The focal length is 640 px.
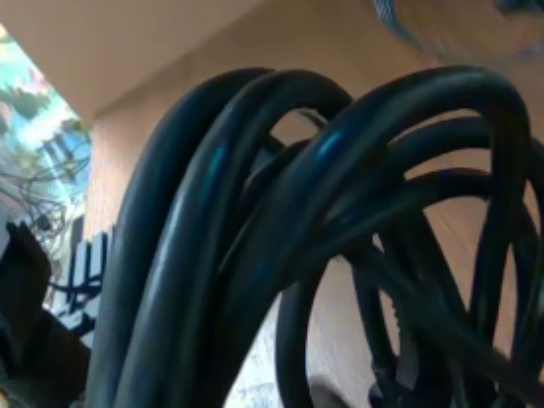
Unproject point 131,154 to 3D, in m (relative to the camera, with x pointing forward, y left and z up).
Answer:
(0.775, 0.174, 0.061)

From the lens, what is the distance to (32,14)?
2.799 feet

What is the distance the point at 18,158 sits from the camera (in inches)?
108.01

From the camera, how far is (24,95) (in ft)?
8.506

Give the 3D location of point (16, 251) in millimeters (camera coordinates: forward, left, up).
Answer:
(383, 161, -30)

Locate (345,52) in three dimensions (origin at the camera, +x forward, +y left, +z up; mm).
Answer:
(683, -71, 154)

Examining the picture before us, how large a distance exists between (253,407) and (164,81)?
1.911 feet

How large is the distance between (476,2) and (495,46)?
8.3 centimetres

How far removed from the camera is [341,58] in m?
0.682

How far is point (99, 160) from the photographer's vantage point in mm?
816

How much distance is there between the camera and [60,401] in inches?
16.89

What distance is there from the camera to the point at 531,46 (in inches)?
21.36

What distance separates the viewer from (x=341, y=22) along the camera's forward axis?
73.7 cm

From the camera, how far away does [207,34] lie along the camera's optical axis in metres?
0.916

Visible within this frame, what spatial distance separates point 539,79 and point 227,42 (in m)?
0.454
